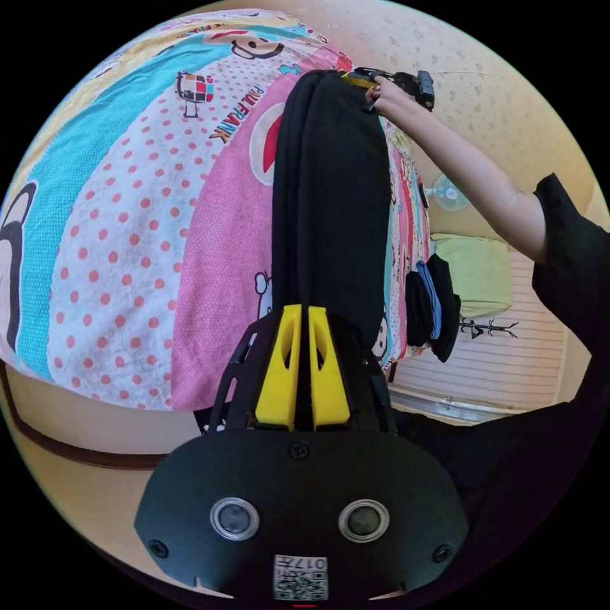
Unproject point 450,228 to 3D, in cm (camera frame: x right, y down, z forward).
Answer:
(158.5, -93.2, 149.7)

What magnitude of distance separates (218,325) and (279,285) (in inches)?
2.72

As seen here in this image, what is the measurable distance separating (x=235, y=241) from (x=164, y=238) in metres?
0.062

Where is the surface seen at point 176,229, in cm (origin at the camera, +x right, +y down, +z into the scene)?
(-10.2, -6.3, 10.7)

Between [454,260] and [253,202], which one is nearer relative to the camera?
[253,202]

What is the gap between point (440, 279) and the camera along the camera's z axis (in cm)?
58.0

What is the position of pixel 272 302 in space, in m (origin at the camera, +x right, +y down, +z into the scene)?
(-0.035, -0.009, 0.175)

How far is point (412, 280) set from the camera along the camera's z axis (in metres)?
0.622

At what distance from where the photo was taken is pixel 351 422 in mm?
60

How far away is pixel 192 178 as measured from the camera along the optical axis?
0.107 meters

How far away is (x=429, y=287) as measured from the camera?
0.593m

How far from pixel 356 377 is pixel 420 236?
1.128m

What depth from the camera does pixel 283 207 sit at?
6.84 inches

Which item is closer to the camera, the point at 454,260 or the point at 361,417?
the point at 361,417

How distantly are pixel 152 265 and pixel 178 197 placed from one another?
0.058 m

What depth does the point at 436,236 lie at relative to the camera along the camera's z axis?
1.655 meters

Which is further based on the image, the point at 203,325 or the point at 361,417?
the point at 203,325

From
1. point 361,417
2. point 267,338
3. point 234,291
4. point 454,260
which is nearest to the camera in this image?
point 361,417

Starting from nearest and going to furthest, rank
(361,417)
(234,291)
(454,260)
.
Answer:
1. (361,417)
2. (234,291)
3. (454,260)

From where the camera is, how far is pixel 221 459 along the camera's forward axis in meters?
0.040

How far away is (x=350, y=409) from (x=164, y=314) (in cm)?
13.4

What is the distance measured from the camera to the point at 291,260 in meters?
0.184

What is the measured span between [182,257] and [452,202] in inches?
64.40
